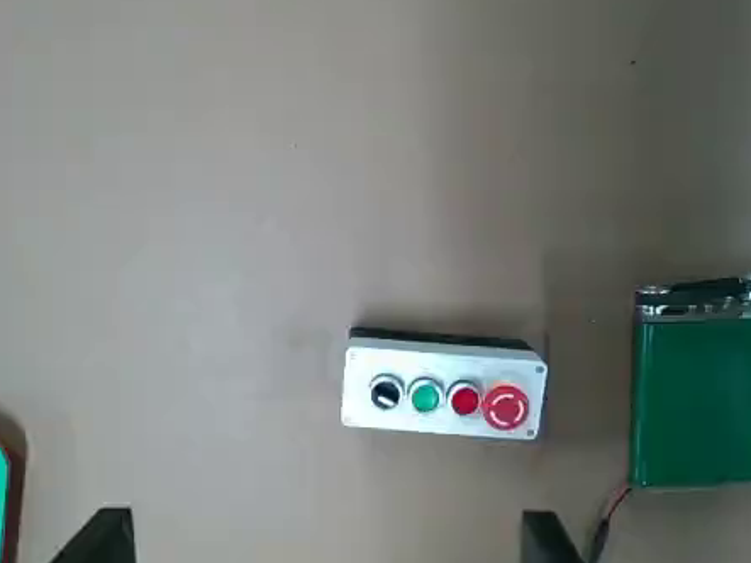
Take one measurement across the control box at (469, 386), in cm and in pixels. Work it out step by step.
True span ≈ 16.9 cm
Edge pixels: (345, 376), (544, 392)
Span in the image = √((544 - 345)² + (392 - 376)²) = 200 px
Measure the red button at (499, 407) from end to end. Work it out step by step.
True span ≈ 3.6 cm
Edge pixels: (483, 407), (528, 407)
Span in the image = 528 - 483 = 45 px
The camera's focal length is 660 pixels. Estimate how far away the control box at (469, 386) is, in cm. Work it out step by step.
Depth = focal length · true span / span in the image = 660 · 16.9 / 200 = 55.8 cm
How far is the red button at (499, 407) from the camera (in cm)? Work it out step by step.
Depth = focal length · true span / span in the image = 660 · 3.6 / 45 = 52.8 cm
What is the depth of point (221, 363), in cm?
62.2
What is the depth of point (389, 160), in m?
0.580
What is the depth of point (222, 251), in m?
0.598
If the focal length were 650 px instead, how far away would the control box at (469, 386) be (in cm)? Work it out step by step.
Depth = focal length · true span / span in the image = 650 · 16.9 / 200 = 54.9 cm
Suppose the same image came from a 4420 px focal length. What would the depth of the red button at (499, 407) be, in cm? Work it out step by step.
Depth = focal length · true span / span in the image = 4420 · 3.6 / 45 = 353.6 cm
